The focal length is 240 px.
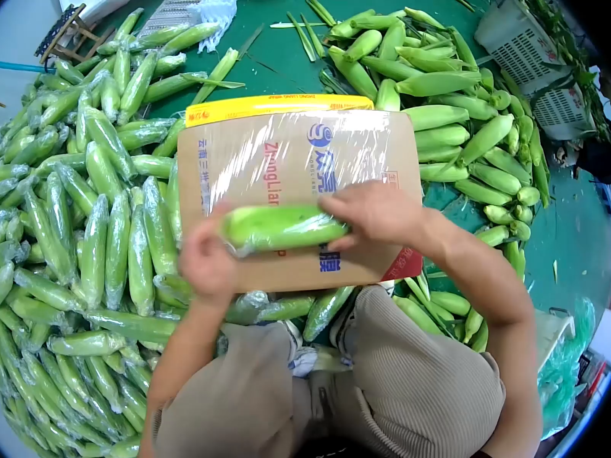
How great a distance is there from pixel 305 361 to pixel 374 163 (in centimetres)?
47.2

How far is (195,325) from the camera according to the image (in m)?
0.28

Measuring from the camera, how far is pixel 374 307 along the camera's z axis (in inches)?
14.25

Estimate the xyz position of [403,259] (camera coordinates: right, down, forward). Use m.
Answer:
(0.175, 0.054, 0.390)

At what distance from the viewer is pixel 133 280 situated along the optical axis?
36.0 centimetres

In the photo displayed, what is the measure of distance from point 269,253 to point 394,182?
0.794ft

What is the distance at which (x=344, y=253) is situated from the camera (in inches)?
15.07

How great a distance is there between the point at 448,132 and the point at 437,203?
7.89 inches

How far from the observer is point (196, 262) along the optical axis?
247 mm

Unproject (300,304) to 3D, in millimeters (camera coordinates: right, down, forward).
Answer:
(-10, 173, 515)

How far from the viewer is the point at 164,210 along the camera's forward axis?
40.6cm

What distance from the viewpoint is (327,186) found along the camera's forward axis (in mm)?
373

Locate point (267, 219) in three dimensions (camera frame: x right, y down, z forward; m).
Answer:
(-0.050, -0.013, 0.309)

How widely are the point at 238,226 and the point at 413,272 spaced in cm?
31.0

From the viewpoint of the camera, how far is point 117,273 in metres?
0.35

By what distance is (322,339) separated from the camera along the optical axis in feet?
1.97

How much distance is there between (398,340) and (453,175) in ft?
1.59
